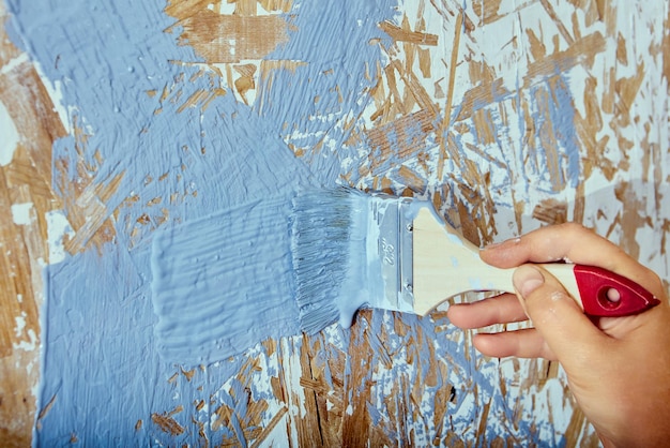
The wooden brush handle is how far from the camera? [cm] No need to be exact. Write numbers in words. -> Forty-eight centimetres.
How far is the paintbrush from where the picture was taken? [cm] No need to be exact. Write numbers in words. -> Fifty centimetres.
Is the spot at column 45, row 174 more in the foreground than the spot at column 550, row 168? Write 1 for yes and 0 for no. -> 1
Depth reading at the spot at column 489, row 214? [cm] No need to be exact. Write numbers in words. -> Fifty-seven centimetres.
